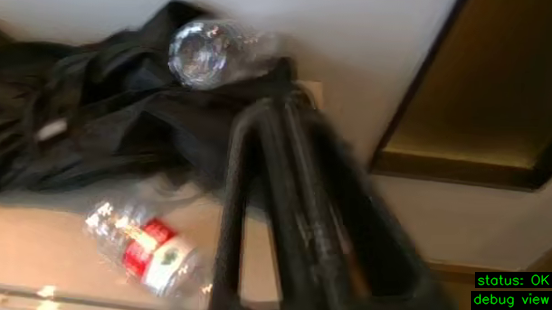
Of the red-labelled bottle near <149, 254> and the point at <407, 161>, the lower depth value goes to the red-labelled bottle near <149, 254>.
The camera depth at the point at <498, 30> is seventy-four centimetres.
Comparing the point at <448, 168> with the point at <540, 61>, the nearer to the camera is the point at <540, 61>.
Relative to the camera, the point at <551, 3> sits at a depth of seventy centimetres.
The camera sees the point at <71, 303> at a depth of fifty-nine centimetres.
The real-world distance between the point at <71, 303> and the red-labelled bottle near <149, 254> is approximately ten centimetres.
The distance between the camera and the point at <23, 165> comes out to fifty-eight centimetres.
